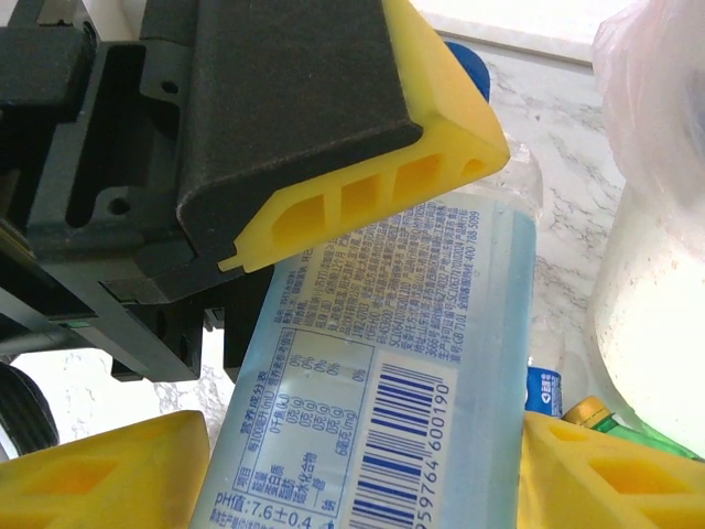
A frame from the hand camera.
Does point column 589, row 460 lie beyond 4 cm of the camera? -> yes
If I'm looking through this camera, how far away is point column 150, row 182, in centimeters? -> 6.6 cm
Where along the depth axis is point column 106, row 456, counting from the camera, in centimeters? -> 7.1 cm
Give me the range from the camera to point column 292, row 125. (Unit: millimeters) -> 61 mm
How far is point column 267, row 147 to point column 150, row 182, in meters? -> 0.021 m
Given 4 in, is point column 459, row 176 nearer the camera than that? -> yes
